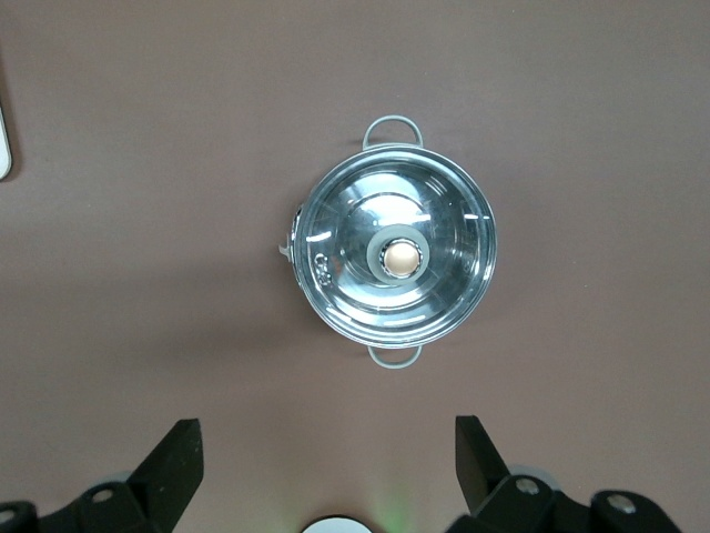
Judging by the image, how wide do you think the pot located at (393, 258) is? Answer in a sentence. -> I'd estimate 9.3 in.
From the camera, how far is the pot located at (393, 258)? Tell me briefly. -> About 17.4 in.
